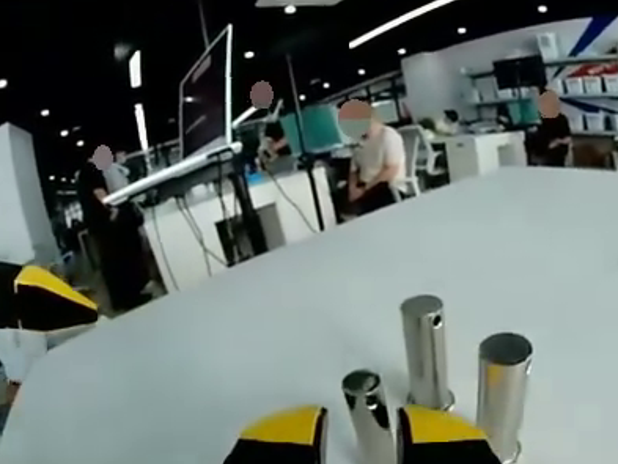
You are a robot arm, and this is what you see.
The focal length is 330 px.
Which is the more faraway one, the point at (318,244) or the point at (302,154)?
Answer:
The point at (302,154)
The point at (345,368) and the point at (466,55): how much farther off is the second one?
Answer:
173.7 inches
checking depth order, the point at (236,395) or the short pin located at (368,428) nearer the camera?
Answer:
The short pin located at (368,428)
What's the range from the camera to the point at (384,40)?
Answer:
199.6 inches
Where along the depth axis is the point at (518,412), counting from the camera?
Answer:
3.6 inches
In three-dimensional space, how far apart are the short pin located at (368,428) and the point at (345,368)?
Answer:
4.0 inches
